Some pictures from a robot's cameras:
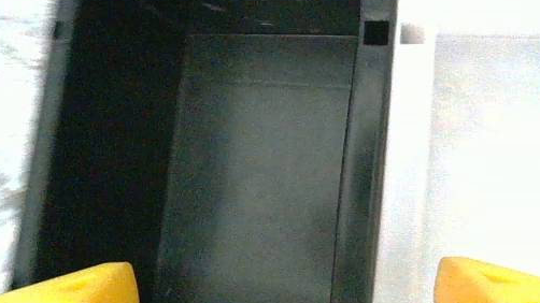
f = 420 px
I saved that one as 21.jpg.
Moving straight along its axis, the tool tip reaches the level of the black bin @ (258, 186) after 9.8 cm.
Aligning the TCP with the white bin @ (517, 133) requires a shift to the right.
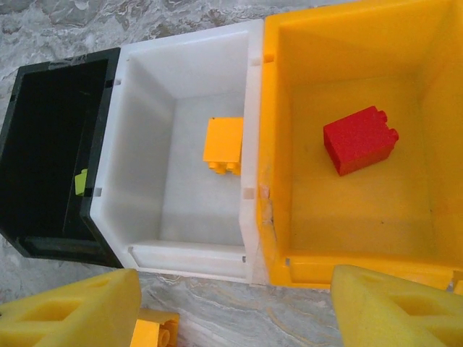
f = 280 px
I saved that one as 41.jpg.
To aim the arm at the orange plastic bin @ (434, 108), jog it 13.6 cm right and 3.1 cm up.
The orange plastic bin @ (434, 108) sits 18.8 cm from the camera.
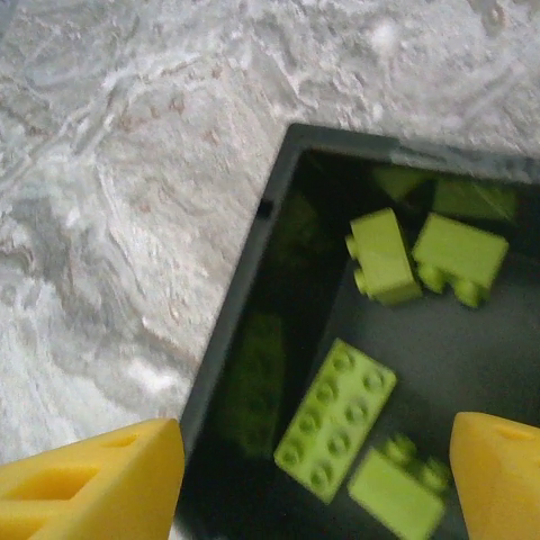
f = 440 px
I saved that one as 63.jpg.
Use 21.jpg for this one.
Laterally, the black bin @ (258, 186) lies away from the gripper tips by 1.1 cm left.
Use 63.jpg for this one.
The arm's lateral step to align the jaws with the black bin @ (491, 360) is 7.6 cm right.
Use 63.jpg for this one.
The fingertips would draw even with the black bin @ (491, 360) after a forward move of 8.3 cm.
